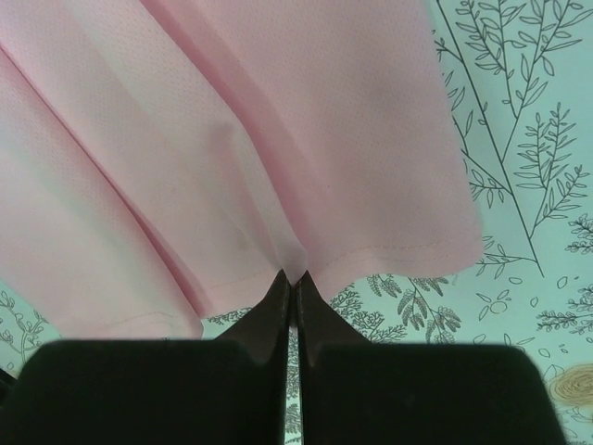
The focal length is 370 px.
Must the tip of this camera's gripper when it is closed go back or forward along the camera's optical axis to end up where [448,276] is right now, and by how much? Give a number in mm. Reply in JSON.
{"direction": "forward", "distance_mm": 20}

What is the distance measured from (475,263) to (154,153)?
0.144 metres

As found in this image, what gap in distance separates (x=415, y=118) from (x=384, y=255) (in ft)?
0.201

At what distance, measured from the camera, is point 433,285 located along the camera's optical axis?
173 millimetres

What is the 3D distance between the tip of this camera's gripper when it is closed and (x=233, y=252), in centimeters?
3.9

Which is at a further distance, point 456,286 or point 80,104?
point 456,286

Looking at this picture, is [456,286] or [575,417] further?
[575,417]

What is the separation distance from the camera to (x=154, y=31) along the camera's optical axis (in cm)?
11.9

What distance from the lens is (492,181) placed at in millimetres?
142

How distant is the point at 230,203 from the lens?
156 millimetres

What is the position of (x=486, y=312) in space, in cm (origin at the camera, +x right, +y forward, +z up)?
(9.5, 18.0, -4.3)

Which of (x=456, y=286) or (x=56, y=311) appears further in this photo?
(x=56, y=311)

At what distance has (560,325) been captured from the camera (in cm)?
18.0

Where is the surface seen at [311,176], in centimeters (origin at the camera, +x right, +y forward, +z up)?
(0.6, 14.7, 2.0)

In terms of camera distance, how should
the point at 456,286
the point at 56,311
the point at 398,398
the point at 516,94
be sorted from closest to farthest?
the point at 398,398 < the point at 516,94 < the point at 456,286 < the point at 56,311

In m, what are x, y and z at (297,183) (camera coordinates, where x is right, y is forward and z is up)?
(0.000, 0.149, 0.018)

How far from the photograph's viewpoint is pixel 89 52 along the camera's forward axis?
129 millimetres

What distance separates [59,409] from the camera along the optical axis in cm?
3.0

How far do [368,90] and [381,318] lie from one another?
4.54 inches

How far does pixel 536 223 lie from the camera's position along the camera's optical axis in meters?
0.150

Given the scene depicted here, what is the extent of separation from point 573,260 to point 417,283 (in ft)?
0.219

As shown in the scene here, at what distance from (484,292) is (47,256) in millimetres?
216

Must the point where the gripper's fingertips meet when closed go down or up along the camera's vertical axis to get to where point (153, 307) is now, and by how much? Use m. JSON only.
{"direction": "down", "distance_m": 0.023}

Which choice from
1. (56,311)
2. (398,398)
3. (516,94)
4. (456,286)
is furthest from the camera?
(56,311)

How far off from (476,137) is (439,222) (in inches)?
1.40

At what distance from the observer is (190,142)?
141 mm

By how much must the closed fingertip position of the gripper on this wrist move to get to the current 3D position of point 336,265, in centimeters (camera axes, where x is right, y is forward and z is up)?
(2.0, 1.9, 0.1)
